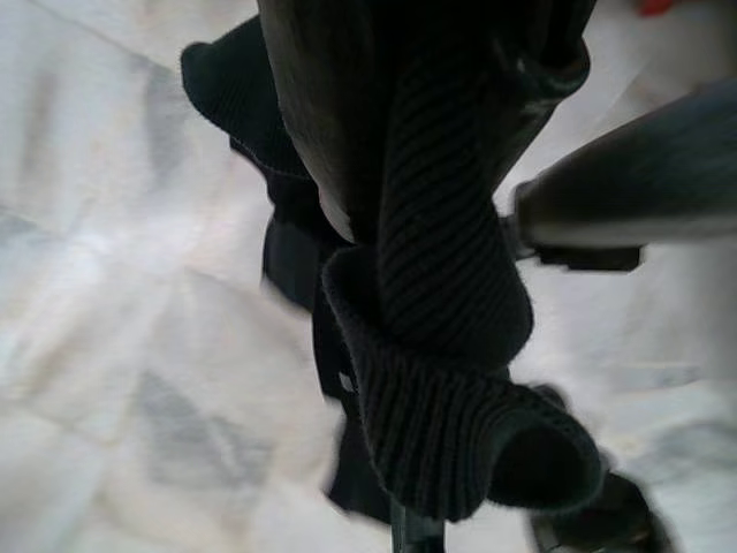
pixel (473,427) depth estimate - 6 centimeters
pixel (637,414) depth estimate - 71 centimeters
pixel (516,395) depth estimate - 7 centimeters
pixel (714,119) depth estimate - 19 centimeters
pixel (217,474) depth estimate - 73 centimeters
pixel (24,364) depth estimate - 74 centimeters
